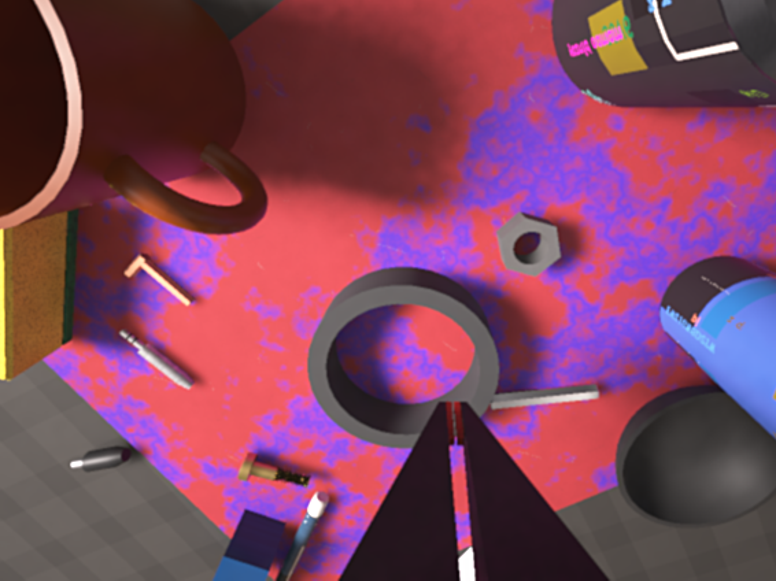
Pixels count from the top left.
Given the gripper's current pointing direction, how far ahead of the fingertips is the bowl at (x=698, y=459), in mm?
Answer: 58 mm
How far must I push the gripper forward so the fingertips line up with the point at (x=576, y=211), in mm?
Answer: 58 mm
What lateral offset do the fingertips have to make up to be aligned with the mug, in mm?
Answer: 92 mm left
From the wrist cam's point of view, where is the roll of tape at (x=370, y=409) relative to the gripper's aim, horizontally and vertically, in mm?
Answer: 41 mm left; 42 mm down
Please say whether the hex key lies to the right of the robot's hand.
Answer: No
